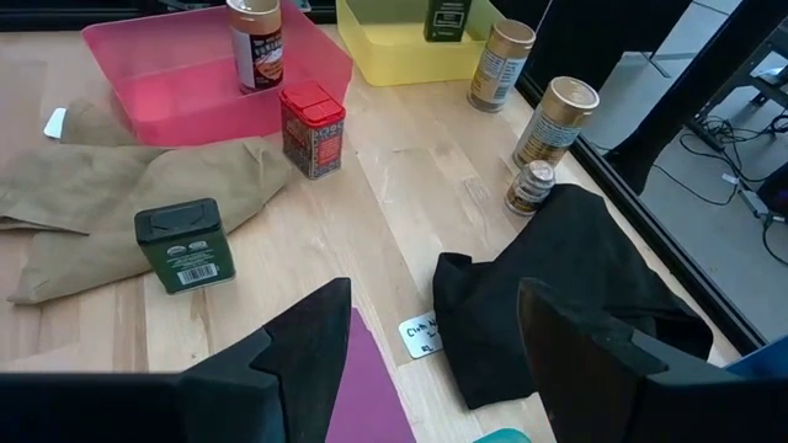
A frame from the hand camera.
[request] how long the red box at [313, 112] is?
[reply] Approximately 102 mm.
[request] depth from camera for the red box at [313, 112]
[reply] Approximately 399 mm.
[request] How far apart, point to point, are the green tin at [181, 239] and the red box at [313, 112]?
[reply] Approximately 178 mm.
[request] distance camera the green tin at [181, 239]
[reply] Approximately 297 mm.
